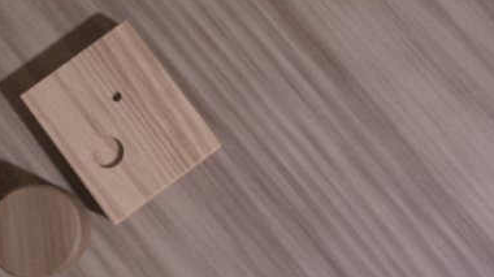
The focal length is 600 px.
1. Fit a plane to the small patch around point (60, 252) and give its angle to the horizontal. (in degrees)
1
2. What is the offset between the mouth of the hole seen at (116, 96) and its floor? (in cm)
0.6
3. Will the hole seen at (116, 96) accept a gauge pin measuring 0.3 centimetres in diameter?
Yes
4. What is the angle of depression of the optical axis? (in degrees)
81
